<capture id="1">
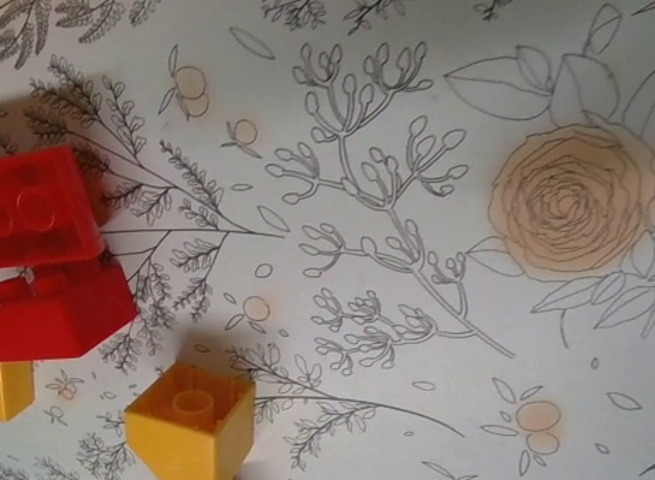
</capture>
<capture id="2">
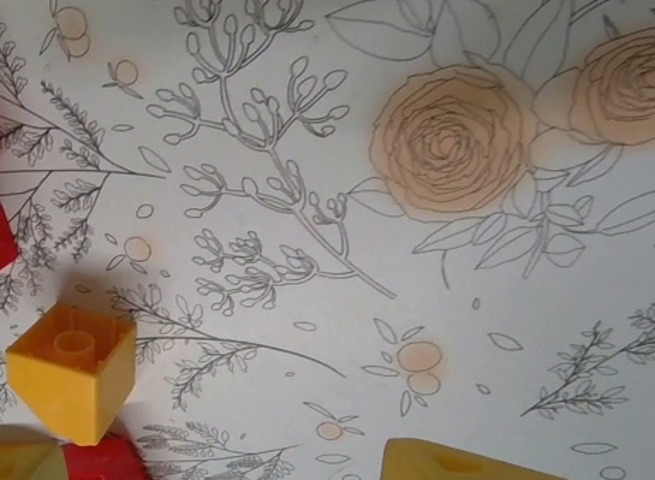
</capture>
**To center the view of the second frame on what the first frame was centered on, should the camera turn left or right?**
left

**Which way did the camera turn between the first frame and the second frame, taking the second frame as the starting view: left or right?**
left

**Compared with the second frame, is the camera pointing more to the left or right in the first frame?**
left

